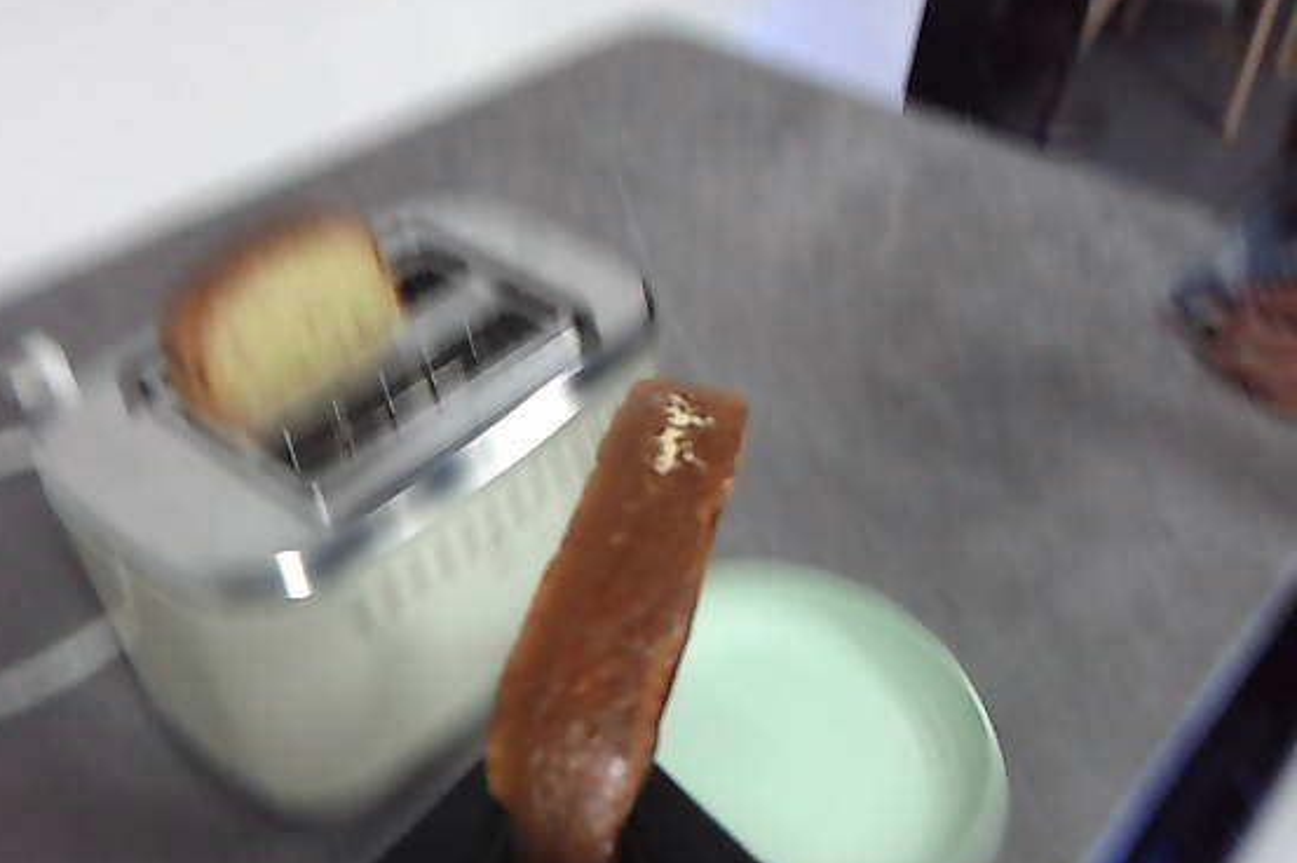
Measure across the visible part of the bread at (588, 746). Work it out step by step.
Physical size ≈ 1.7 cm
Edges: (488, 726), (651, 760)
Apparent size = √((651 − 488)² + (760 − 726)²) = 167 px
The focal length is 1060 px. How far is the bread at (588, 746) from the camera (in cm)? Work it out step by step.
Distance = focal length × physical size / apparent size = 1060 × 1.7 / 167 = 10.8 cm
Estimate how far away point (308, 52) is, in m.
0.88
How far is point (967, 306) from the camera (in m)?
0.77
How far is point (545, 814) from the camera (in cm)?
10.2
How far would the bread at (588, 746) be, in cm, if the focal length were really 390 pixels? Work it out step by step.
Distance = focal length × physical size / apparent size = 390 × 1.7 / 167 = 4.0 cm
